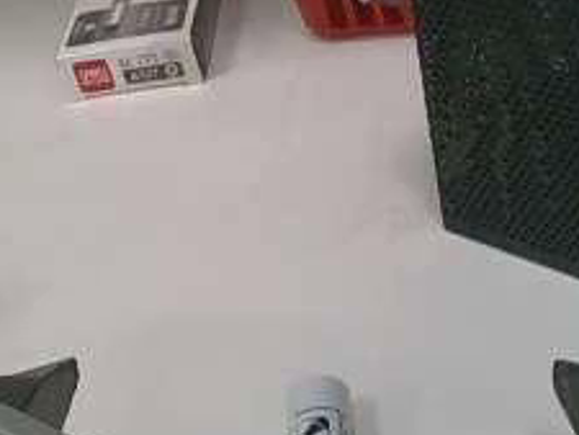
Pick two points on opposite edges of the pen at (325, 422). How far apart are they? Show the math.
True size ≈ 1.6 cm
Opposite edges: (289, 422), (353, 422)
Size in the image = 353 − 289 = 64 px
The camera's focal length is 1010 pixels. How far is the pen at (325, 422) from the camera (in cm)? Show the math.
Distance from the camera = focal length × true size ÷ size in the image = 1010 × 1.6 ÷ 64 = 25.2 cm
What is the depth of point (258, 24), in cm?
43.1
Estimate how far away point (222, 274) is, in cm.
31.7
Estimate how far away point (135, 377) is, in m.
0.291
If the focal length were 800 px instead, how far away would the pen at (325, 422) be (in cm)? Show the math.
Distance from the camera = focal length × true size ÷ size in the image = 800 × 1.6 ÷ 64 = 20.0 cm
